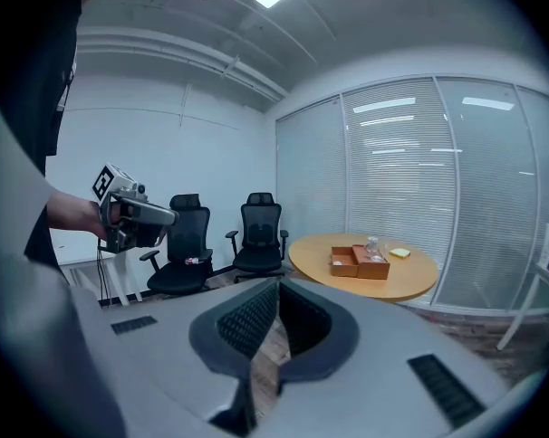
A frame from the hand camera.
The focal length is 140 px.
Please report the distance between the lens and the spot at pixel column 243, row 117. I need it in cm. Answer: In this image, the depth of the spot at pixel column 243, row 117 is roughly 182 cm.
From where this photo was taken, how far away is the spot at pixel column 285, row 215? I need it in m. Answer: From the viewpoint of this photo, the spot at pixel column 285, row 215 is 2.08 m away.
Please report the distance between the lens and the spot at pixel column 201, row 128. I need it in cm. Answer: The distance between the lens and the spot at pixel column 201, row 128 is 146 cm.
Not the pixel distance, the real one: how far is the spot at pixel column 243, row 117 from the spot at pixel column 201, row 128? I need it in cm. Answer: Measured in 3D, the distance from the spot at pixel column 243, row 117 to the spot at pixel column 201, row 128 is 72 cm.
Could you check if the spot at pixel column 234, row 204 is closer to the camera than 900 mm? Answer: no
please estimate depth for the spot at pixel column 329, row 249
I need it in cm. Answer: The distance between the lens and the spot at pixel column 329, row 249 is 89 cm.
